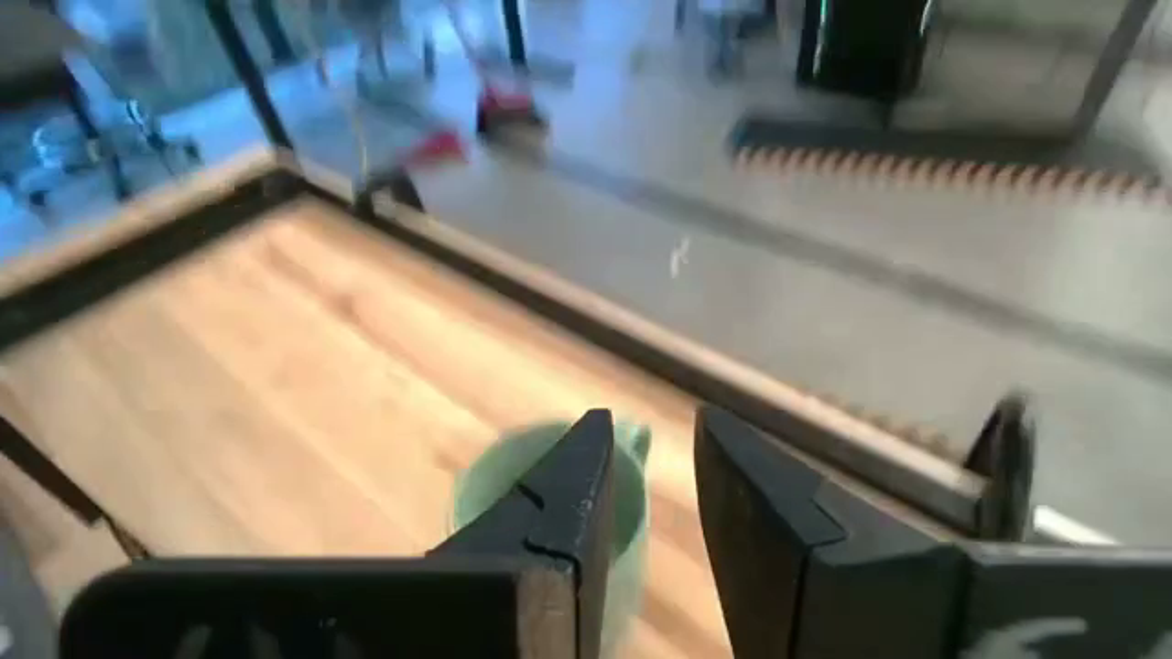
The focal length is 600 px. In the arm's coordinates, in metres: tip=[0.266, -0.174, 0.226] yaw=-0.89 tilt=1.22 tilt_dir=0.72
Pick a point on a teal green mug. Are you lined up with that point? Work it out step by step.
Teal green mug: pixel (515, 454)
Going straight down, the gripper lands: below the image
Gap right in the image ≈ -0.067 m
Gap up in the image ≈ 0.107 m
Image right, in the arm's axes = (cos(yaw), sin(yaw)) = (cos(-0.89), sin(-0.89)) = (0.629, -0.777)
Image up, in the arm's axes = (-sin(yaw), cos(yaw)) = (0.777, 0.629)
Move = gap right · image right + gap up · image up = -0.067 · (0.629, -0.777) + 0.107 · (0.777, 0.629) = (0.041, 0.119) m
New position = tip + move = (0.266, -0.174) + (0.041, 0.119) = (0.307, -0.055) m
Distance to move = √(0.041² + 0.119²) = 0.126 m
Lined up (within 0.02 m)? 0.126 ≥ 0.02, so no
